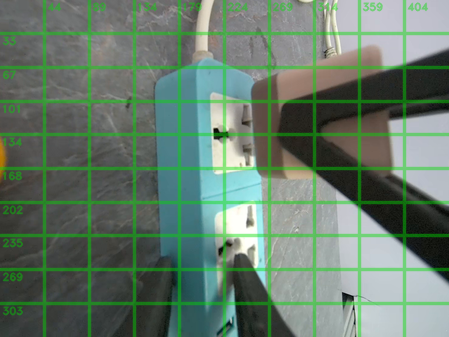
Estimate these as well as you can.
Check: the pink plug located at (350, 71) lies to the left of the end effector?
No.

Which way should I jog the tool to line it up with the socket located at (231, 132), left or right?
Right.

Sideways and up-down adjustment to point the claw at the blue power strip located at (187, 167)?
Left: 0.004 m; up: 0.042 m.

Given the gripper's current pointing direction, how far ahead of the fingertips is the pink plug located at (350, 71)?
0.009 m.

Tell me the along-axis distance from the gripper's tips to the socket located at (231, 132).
0.031 m.

